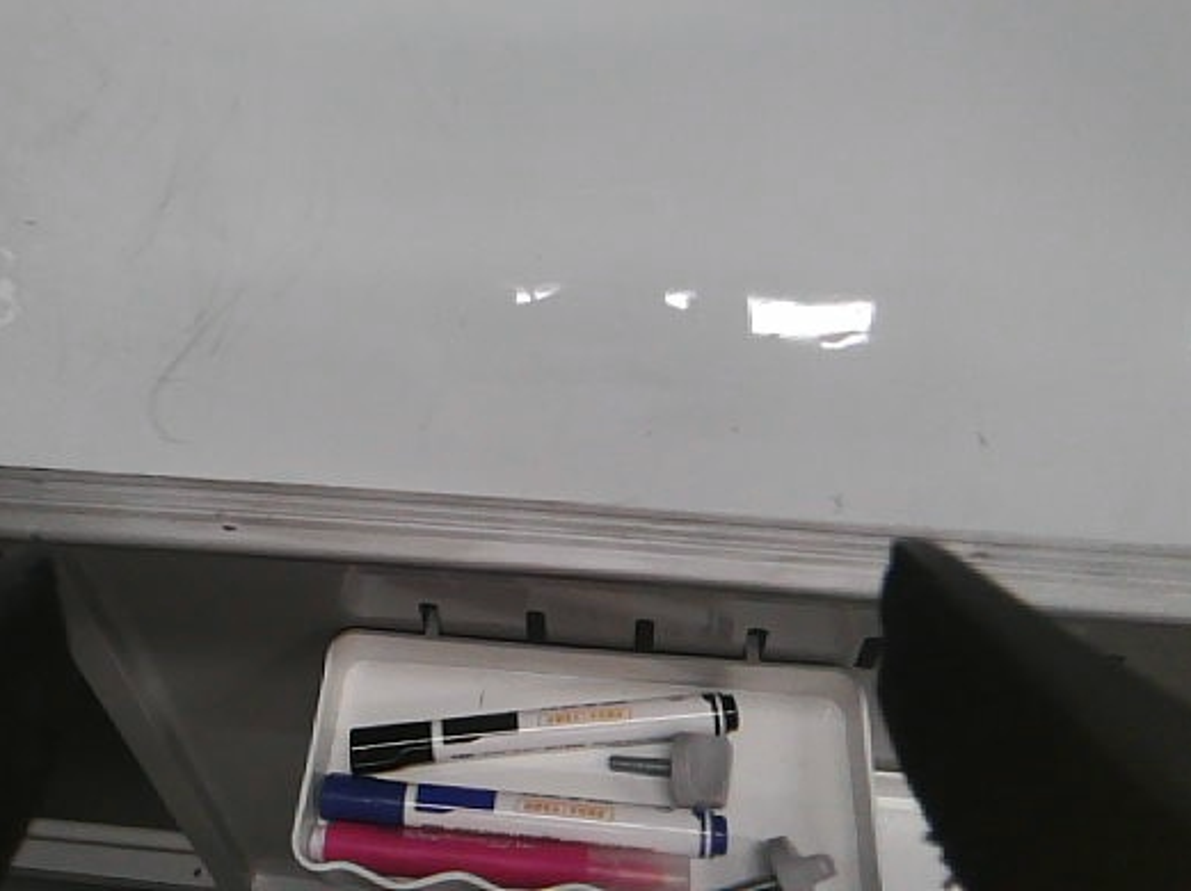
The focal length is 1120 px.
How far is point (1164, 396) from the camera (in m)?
0.27
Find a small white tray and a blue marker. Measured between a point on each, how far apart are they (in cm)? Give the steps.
Small white tray: at (801, 741), depth: about 40.3 cm
Blue marker: at (380, 800), depth: about 39.4 cm
Difference across the image: about 15.1 cm
Depth difference = 40.3 - 39.4 = 0.9 cm
Straight-line distance = sqrt(difference across the image^2 + depth difference^2) = sqrt(15.1^2 + 0.9^2) = 15.1 cm
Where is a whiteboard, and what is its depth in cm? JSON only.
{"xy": [680, 154], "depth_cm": 27.9}
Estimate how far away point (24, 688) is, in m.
0.11
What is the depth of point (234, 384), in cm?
30.1
